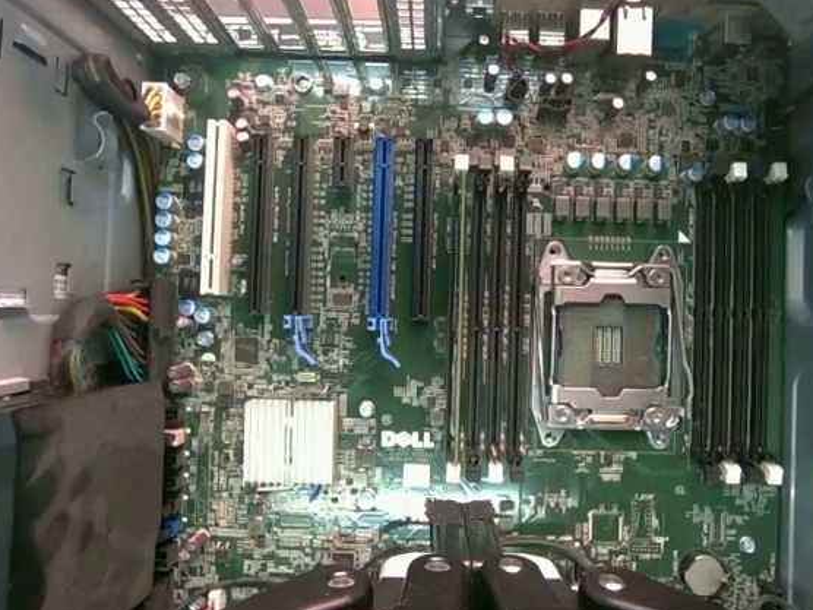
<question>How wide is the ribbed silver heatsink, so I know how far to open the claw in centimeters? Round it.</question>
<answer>Around 4 cm across.</answer>
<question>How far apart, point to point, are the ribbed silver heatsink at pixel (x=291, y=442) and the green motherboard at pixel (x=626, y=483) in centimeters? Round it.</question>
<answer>The distance is about 17 cm.</answer>
